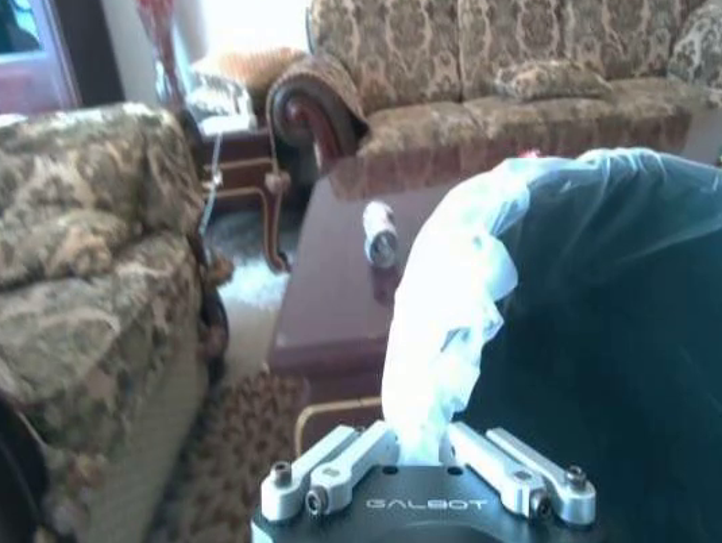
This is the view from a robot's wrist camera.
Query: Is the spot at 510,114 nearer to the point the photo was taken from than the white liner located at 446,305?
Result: No.
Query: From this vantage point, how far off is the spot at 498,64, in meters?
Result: Estimated at 2.183 meters.
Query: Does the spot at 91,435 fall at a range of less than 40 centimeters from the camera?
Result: No.
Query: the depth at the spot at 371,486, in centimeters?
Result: I'd say 13.4 centimeters.
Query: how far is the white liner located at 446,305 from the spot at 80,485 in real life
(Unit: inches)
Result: I'd say 31.0 inches.
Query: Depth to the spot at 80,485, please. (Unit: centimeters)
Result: The depth is 73.2 centimeters.
